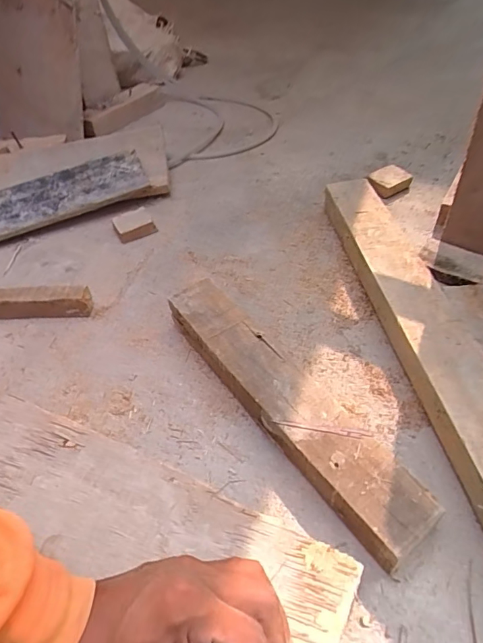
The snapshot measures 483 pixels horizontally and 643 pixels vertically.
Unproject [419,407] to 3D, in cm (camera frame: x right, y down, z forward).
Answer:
(16.2, 7.8, 41.0)

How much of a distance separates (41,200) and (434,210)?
55.6cm

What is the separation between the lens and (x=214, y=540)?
0.326 m

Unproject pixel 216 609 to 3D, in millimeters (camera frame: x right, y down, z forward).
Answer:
(-13, 153, 239)

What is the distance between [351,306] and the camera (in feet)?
1.663

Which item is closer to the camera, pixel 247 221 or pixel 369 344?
pixel 369 344

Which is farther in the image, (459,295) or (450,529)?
(459,295)

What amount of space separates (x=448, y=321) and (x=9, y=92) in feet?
2.950

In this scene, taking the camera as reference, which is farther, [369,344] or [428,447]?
[369,344]

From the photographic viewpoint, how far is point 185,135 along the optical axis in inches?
32.43

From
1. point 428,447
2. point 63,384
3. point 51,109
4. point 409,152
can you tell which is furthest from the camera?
point 51,109

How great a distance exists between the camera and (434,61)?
94.4 cm

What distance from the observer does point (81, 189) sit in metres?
0.663

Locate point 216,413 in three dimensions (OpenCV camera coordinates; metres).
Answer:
(-0.023, 0.087, 0.424)

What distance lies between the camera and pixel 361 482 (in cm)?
33.3

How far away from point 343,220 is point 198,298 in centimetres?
21.3

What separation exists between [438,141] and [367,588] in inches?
27.23

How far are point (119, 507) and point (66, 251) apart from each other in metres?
0.394

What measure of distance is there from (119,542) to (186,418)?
0.124 meters

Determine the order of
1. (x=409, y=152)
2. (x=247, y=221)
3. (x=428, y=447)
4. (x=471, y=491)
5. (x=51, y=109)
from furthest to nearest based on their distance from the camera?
(x=51, y=109), (x=409, y=152), (x=247, y=221), (x=428, y=447), (x=471, y=491)

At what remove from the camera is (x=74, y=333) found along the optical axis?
1.668ft

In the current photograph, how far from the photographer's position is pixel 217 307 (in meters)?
0.461

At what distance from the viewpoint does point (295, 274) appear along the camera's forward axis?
548mm
